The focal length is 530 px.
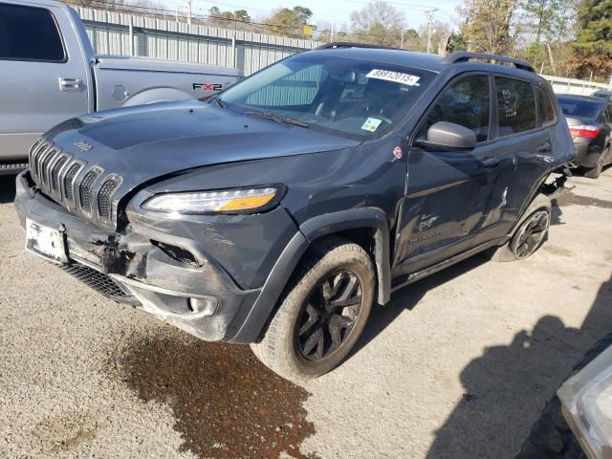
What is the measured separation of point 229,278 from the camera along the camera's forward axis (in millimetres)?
2352

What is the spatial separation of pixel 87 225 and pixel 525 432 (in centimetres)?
249

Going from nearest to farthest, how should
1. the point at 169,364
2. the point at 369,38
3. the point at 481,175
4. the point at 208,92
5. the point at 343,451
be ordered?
1. the point at 343,451
2. the point at 169,364
3. the point at 481,175
4. the point at 208,92
5. the point at 369,38

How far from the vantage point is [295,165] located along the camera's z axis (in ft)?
8.48

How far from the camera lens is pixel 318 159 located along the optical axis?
269cm

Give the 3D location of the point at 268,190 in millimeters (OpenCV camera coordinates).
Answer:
(-173, -177, 2428)

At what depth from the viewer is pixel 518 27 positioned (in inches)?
1309

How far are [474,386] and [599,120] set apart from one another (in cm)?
932

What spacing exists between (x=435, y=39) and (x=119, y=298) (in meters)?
56.5

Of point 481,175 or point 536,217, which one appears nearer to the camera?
point 481,175

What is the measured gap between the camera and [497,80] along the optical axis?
3.99 meters

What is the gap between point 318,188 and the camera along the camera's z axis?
2.59 metres

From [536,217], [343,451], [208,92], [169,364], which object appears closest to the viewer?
[343,451]

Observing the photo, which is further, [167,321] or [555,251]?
[555,251]

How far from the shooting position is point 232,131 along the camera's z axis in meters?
2.91

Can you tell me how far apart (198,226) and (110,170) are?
0.56m

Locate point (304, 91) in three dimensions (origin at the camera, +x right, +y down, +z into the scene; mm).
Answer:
(-10, -954, 3666)

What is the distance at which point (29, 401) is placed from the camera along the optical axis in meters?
2.62

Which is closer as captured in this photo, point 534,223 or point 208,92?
point 534,223

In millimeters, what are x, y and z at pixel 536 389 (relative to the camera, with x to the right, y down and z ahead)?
(1400, 971, 3219)

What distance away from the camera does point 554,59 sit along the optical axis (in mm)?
47938

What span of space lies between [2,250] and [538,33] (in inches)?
1923

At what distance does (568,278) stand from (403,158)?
3.00 metres
